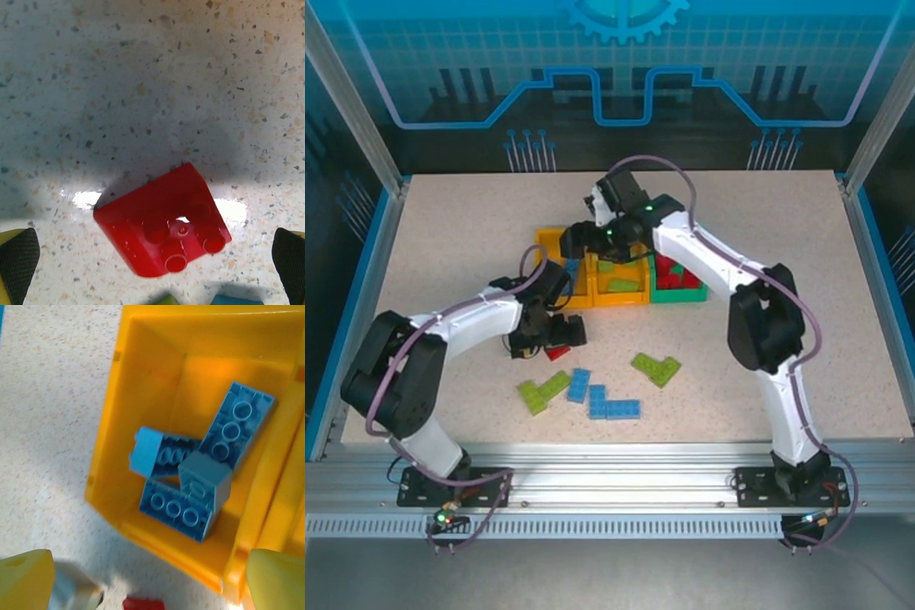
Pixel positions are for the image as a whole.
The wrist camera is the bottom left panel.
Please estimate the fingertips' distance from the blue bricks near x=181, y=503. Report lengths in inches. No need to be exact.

5 inches

